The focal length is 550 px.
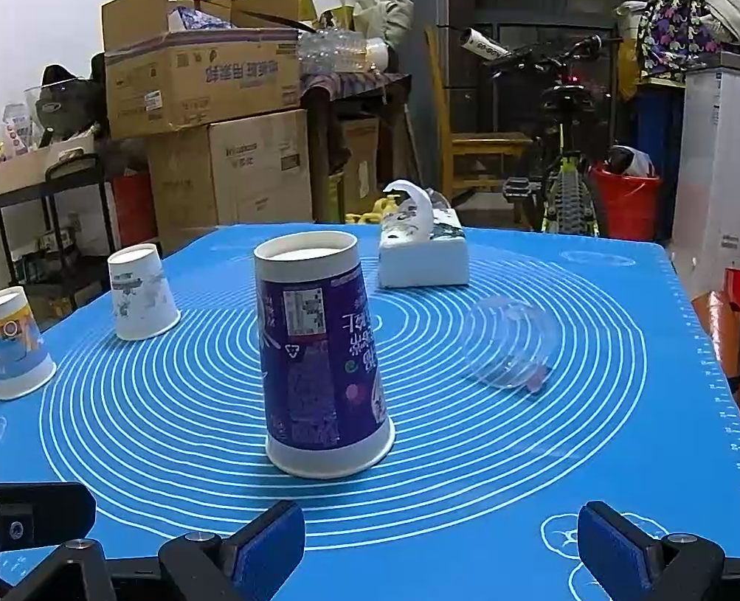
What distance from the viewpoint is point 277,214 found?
1.476 meters

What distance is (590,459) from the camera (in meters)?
0.292

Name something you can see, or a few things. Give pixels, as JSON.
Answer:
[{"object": "clear cup", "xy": [510, 342]}]

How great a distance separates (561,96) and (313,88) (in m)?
0.689

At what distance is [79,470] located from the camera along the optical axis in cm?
32.1

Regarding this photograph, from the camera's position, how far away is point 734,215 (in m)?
1.328

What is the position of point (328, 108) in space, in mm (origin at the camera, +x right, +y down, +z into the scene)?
(-134, -573, 1570)

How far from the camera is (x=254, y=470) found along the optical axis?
31.1 centimetres

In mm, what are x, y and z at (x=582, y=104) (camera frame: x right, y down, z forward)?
(456, -455, 1120)

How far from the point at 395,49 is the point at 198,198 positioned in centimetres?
117.5

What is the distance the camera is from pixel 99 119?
1.258 metres

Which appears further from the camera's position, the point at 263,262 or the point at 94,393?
the point at 94,393

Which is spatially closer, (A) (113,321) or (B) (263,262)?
(B) (263,262)

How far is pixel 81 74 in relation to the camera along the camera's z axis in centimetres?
139.0

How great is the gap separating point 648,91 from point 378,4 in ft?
3.920

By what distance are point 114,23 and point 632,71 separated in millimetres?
2092

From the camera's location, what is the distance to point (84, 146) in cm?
120.7

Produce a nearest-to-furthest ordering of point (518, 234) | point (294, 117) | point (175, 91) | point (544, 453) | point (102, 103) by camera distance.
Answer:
point (544, 453), point (518, 234), point (175, 91), point (102, 103), point (294, 117)
